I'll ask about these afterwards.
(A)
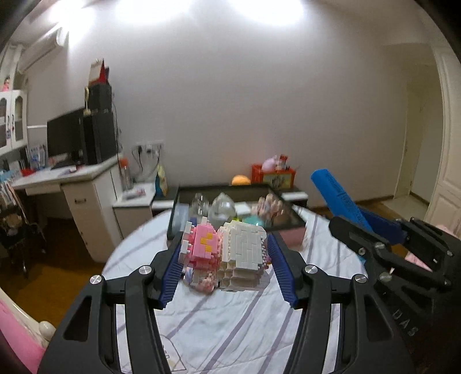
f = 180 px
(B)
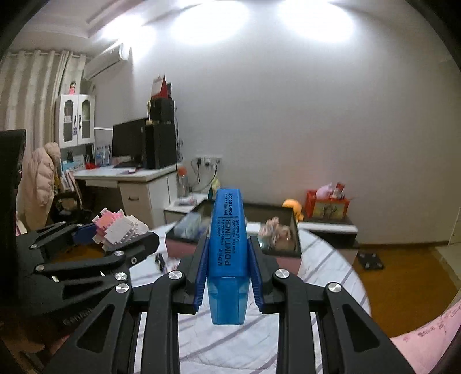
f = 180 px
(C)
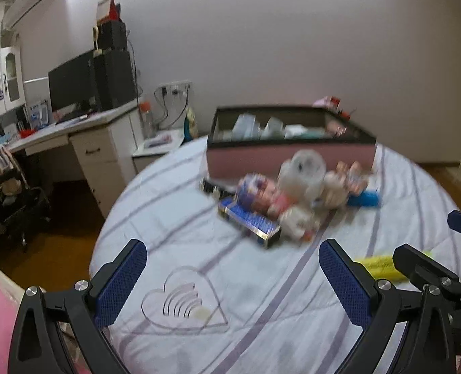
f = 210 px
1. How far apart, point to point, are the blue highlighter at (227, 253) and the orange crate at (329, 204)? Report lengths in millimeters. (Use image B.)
~1293 mm
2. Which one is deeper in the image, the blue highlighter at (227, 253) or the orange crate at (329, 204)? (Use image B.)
The orange crate is more distant.
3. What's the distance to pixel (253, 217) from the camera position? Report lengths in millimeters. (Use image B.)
I'd say 529 mm.
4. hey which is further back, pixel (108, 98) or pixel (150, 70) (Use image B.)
Probably pixel (108, 98).
